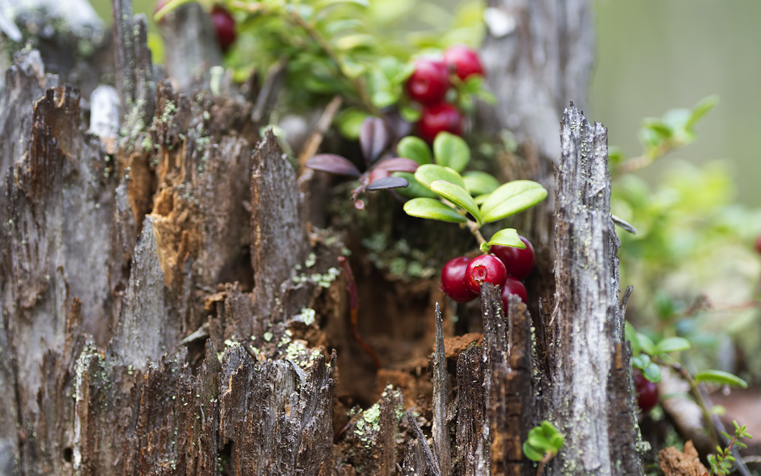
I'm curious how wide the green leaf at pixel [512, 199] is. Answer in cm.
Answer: 0.7 cm
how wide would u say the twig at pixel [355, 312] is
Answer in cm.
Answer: 0.2 cm
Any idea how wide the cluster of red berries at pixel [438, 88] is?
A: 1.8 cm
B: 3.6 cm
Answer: A
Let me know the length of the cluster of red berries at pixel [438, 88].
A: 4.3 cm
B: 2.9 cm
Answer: B
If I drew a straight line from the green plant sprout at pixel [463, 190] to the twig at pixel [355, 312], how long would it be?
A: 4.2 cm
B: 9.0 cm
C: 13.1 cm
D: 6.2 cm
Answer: A
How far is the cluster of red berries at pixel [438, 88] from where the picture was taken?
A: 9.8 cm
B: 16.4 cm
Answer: B
